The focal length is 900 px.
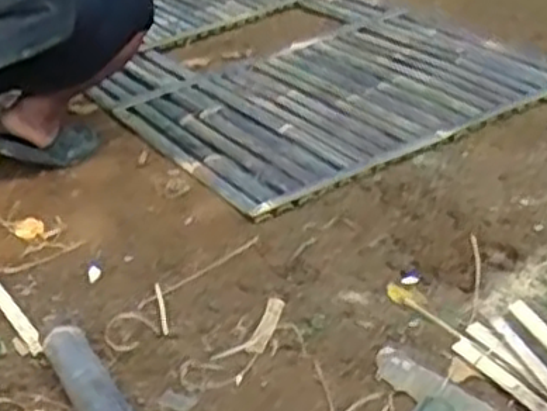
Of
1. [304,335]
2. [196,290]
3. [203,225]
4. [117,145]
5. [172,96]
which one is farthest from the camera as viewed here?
[172,96]

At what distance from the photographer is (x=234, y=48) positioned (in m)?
2.638

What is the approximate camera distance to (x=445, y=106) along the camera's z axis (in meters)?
1.993

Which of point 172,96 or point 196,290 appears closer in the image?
point 196,290

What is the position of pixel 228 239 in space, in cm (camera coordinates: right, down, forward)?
(-8.2, 6.3, 164.6)

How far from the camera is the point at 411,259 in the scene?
1496 mm

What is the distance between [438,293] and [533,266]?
17.5 cm

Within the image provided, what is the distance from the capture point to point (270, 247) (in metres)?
1.625

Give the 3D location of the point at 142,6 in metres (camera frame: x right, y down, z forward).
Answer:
(-0.301, -0.459, 2.101)

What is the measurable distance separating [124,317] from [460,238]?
0.560 meters

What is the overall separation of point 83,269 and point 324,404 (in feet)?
1.957

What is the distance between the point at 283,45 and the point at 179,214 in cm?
97.2

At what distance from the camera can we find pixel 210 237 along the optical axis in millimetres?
1656

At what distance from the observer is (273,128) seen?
2.018m

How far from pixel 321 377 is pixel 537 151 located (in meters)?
0.809

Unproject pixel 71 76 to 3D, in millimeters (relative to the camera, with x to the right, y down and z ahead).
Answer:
(-433, -276, 1957)

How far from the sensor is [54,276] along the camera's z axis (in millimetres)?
1609

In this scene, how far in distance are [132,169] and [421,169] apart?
0.617m

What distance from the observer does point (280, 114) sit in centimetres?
209.9

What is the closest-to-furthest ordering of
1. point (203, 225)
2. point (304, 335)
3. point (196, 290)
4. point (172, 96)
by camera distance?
point (304, 335)
point (196, 290)
point (203, 225)
point (172, 96)

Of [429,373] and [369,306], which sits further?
[369,306]

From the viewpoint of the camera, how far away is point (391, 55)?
235.1cm

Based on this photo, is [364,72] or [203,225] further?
[364,72]
